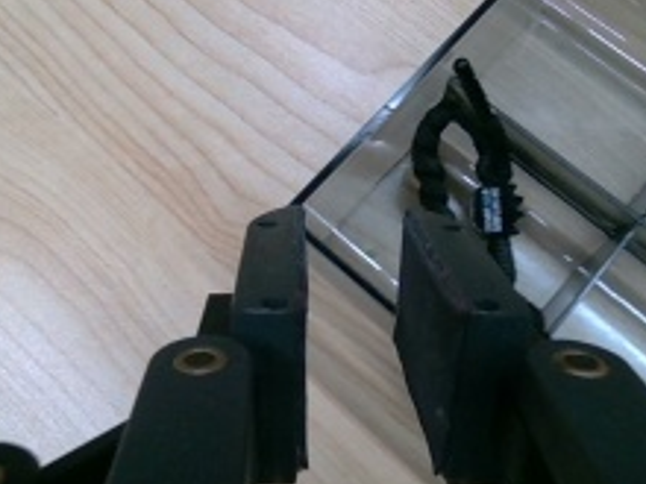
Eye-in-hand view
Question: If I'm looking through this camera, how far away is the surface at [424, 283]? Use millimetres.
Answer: 90mm

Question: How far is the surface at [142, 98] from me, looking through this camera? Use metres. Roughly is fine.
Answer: 0.20m

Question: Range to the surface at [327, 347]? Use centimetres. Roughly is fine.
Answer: 18cm

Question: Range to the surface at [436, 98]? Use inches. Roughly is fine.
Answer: 8in

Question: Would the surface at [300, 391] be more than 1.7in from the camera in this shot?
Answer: yes

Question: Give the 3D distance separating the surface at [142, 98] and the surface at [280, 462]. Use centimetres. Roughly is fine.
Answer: 15cm

